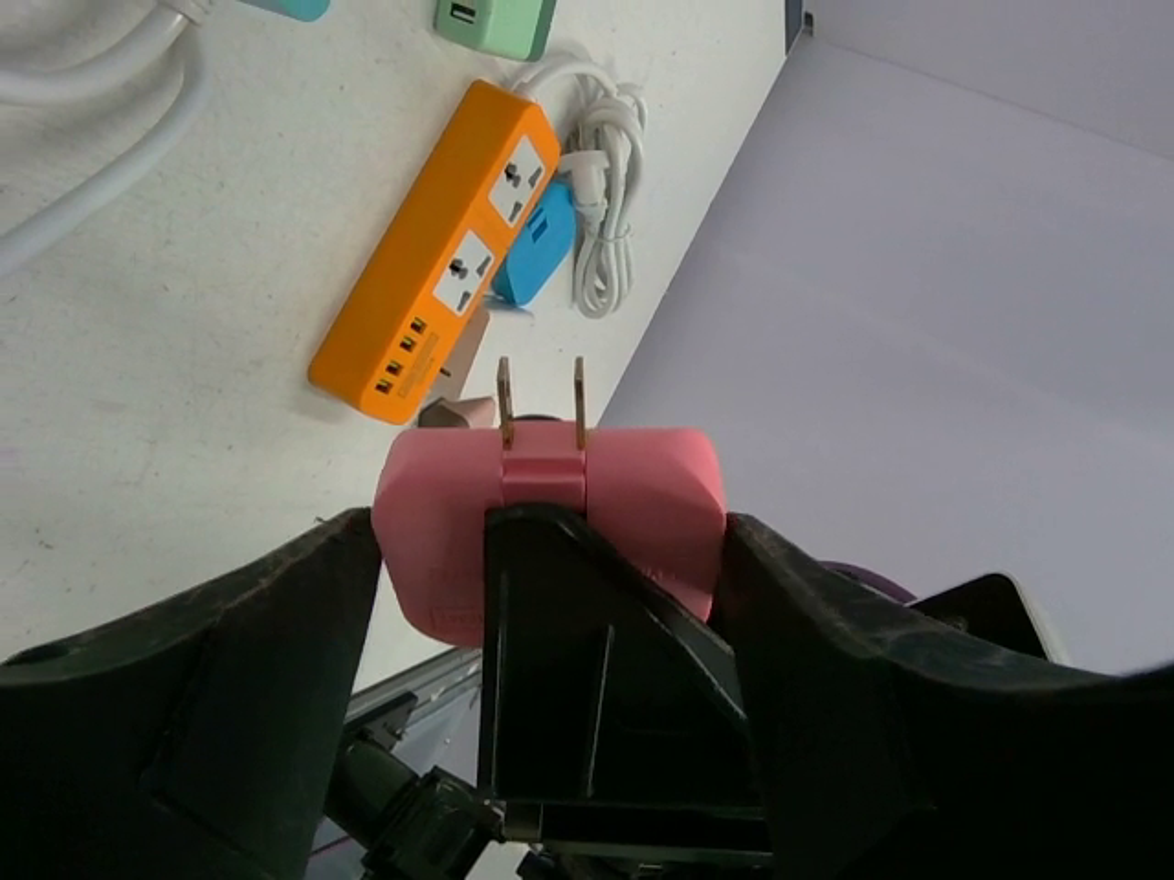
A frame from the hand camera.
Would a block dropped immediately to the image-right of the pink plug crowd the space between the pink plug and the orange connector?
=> no
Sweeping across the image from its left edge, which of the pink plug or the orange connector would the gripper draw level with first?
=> the orange connector
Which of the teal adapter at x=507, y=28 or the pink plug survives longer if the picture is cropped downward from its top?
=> the pink plug
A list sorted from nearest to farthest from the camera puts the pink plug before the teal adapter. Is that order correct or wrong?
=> correct
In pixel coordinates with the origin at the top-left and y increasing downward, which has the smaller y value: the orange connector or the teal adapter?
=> the teal adapter
